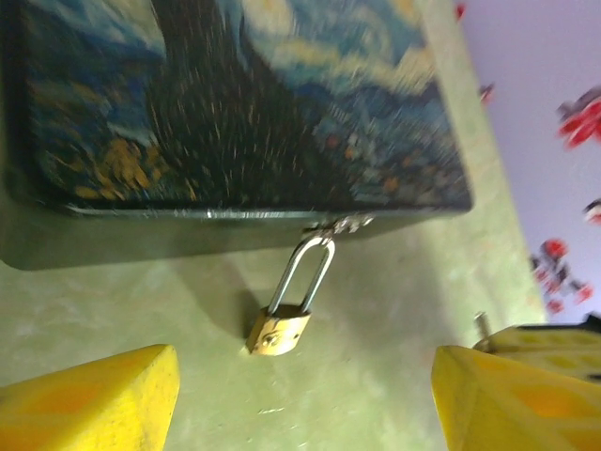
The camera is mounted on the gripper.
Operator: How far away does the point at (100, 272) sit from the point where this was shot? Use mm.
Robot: 162
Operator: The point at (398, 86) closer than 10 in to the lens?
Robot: yes
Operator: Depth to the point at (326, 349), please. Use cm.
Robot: 23.8
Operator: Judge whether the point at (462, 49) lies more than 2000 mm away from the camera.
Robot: no
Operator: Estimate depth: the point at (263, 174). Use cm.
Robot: 12.6
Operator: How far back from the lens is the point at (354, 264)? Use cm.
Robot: 27.9
